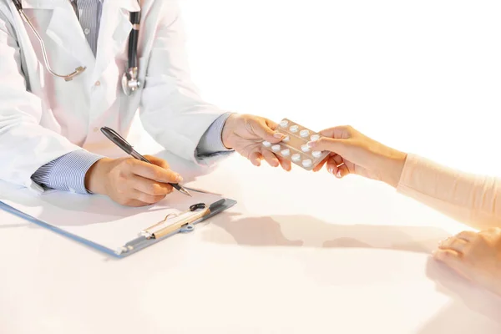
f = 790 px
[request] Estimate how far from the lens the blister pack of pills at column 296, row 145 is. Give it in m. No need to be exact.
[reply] 1.05
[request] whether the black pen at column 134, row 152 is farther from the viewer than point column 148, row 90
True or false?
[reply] false
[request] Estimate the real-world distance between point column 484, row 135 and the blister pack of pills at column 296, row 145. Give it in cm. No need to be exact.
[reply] 49
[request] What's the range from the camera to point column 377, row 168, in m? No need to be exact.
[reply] 1.03
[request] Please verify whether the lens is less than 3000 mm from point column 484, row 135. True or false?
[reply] true
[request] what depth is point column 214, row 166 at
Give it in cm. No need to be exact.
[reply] 118
